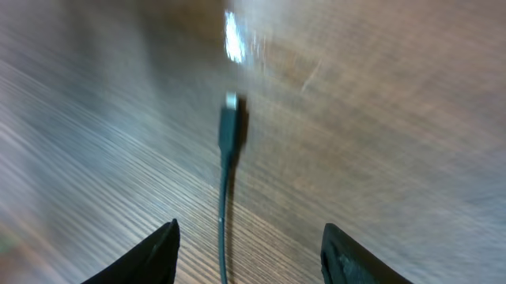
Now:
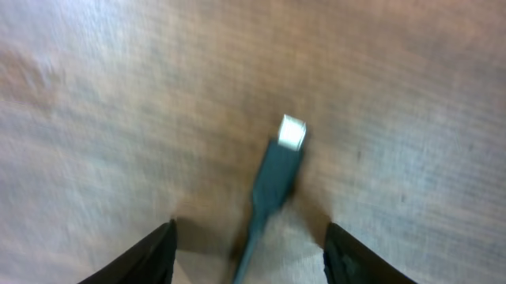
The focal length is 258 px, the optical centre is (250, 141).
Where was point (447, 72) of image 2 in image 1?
out of view
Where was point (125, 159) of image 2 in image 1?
[342, 127]
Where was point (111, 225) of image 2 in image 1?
[315, 173]
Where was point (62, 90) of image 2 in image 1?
[315, 73]
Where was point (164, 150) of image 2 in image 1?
[375, 125]
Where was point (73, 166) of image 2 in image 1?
[303, 126]
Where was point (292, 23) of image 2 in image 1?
out of view
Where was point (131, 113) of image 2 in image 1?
[359, 95]
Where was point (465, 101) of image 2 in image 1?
out of view
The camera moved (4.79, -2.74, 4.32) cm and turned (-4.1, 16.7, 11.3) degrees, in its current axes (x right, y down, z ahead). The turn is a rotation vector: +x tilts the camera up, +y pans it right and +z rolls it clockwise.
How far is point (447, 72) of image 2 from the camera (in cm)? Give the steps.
Same point in image 1: out of view, so can't triangulate
Depth ≈ 8.0 cm
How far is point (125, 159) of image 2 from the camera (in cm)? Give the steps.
Same point in image 1: (342, 127)
Lens distortion: small
Without the rotation = (342, 127) rotated by (4.1, -16.7, -11.3) degrees = (258, 100)
Shift in x = 258 − 125 = 133 px
Pixels from centre = 258 − 250 = 8 px
Depth = (focal length × move right − pixels from centre × move ahead) ÷ shift = (258 × 4.79 − 8 × 4.32) ÷ 133 = (1235.82 − 34.56) ÷ 133 = 1201.26 ÷ 133 = 9.0 cm
